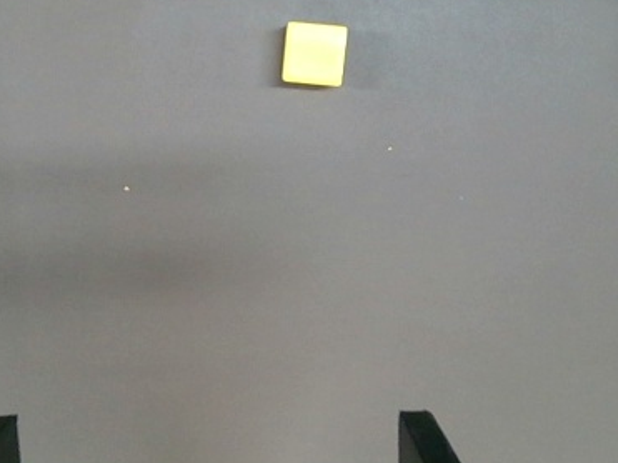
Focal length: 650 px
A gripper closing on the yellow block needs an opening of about 1.9in.
